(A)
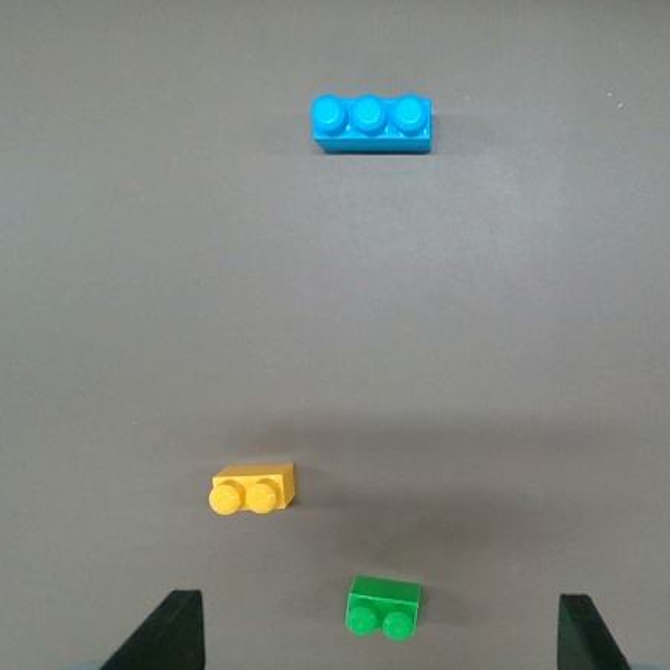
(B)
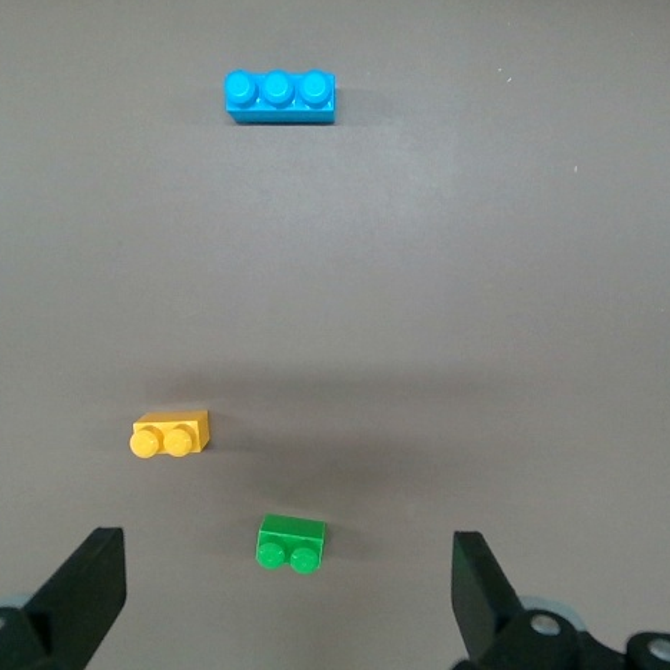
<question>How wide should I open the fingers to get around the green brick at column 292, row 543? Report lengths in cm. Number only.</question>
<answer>4.6</answer>
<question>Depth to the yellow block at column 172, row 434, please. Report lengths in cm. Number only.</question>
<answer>50.2</answer>
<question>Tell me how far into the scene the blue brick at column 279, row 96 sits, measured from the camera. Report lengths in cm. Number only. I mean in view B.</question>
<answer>46.3</answer>
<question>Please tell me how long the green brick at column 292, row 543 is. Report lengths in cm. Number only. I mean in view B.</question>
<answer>6.6</answer>
